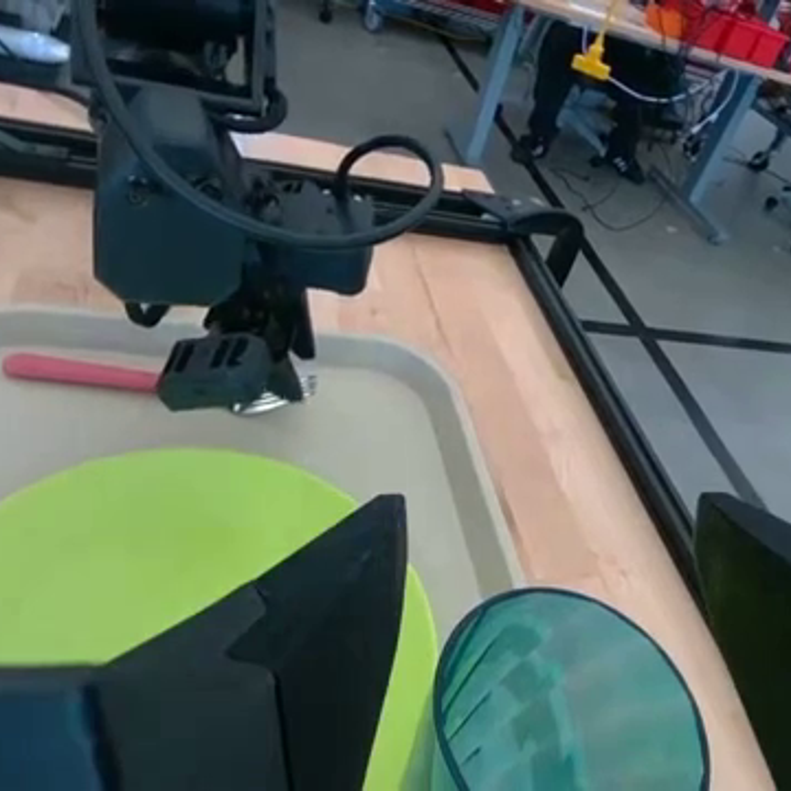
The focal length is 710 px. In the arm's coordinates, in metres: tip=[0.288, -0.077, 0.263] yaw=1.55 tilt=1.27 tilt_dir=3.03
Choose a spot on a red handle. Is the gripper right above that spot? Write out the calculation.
Red handle: pixel (25, 365)
Spot straight below the gripper: below the picture
Offset right in the picture ≈ -0.234 m
Offset up in the picture ≈ 0.284 m
Picture right, in the arm's axes = (cos(yaw), sin(yaw)) = (cos(1.55), sin(1.55)) = (0.021, 1.000)
Picture up, in the arm's axes = (-sin(yaw), cos(yaw)) = (-1.000, 0.021)
Move = offset right · picture right + offset up · picture up = -0.234 · (0.021, 1.000) + 0.284 · (-1.000, 0.021) = (-0.289, -0.228) m
New position = tip + move = (0.288, -0.077) + (-0.289, -0.228) = (-0.001, -0.305) m
Distance to move = √((-0.289)² + (-0.228)²) = 0.368 m
Lined up (within 0.02 m)? 0.368 ≥ 0.02, so no
